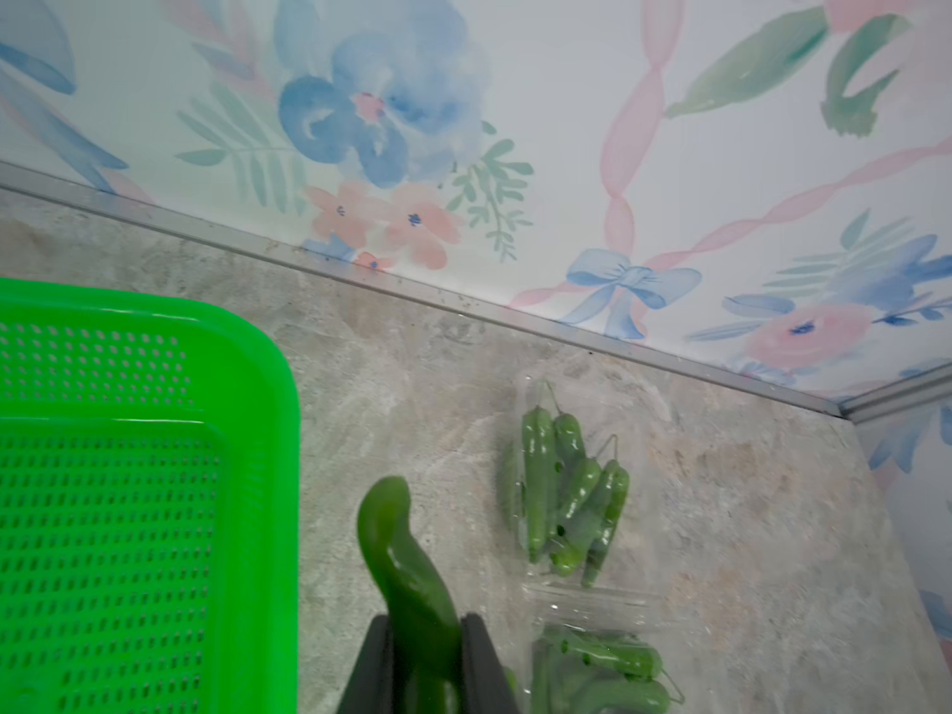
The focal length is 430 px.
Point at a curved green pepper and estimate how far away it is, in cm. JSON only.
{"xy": [599, 548], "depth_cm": 36.2}
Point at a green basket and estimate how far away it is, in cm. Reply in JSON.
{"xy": [64, 439], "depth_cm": 28.0}
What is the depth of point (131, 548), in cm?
27.0
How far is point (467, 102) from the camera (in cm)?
30.9
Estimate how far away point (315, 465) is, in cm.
33.3
